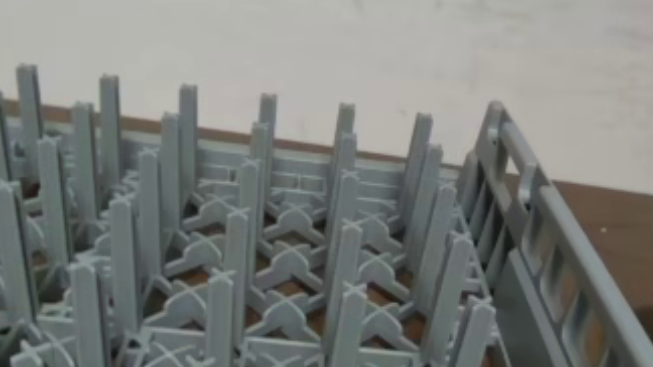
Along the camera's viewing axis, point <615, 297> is 26.4cm out.
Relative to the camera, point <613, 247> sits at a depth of 51.5cm.
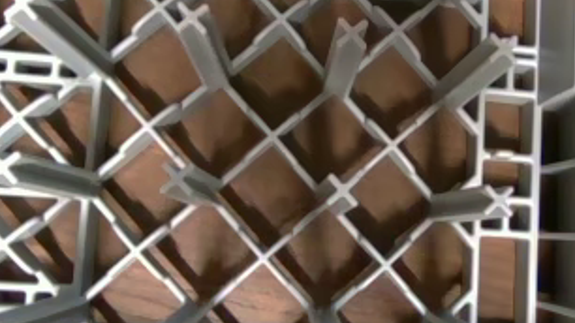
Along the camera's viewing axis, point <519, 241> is 28.0cm out.
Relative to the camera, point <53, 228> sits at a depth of 28.6cm.
